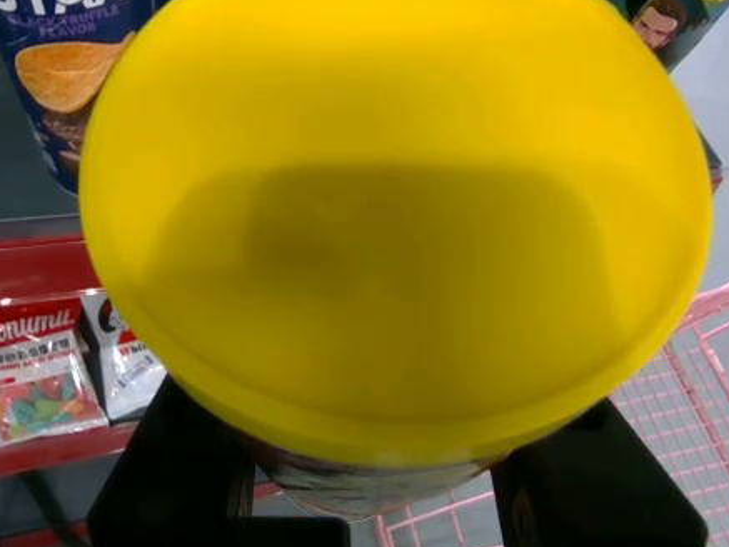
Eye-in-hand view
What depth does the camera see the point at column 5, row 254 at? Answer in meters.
The camera is 0.28 m from the point at column 5, row 254.
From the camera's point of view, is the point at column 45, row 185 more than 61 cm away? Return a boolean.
false
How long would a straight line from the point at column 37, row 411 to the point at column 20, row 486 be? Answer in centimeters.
The distance is about 44 cm.
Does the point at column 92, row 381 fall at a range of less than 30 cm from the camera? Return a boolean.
false
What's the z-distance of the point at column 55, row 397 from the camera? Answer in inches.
Estimated at 24 in.
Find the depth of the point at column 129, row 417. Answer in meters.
Looks like 0.64 m.
